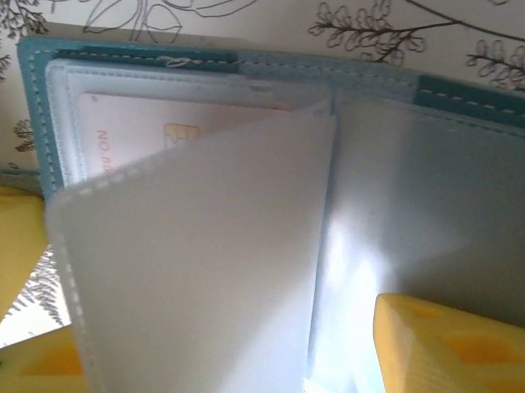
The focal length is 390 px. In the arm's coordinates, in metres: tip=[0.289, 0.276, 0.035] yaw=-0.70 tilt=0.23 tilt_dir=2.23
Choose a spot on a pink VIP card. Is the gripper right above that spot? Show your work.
Pink VIP card: pixel (123, 129)
Spot straight below the gripper: (275, 313)
Error right in the image ≈ -0.043 m
Error up in the image ≈ 0.038 m
Image right, in the arm's axes = (cos(yaw), sin(yaw)) = (cos(-0.70), sin(-0.70)) = (0.765, -0.644)
Image up, in the arm's axes = (-sin(yaw), cos(yaw)) = (0.644, 0.765)
Move = error right * image right + error up * image up = -0.043 * (0.765, -0.644) + 0.038 * (0.644, 0.765) = (-0.008, 0.057) m
Target = tip + move = (0.289, 0.276) + (-0.008, 0.057) = (0.281, 0.333) m
Distance to move = sqrt((-0.008)^2 + 0.057^2) = 0.058 m
Lined up (within 0.02 m)? 0.058 >= 0.02, so no
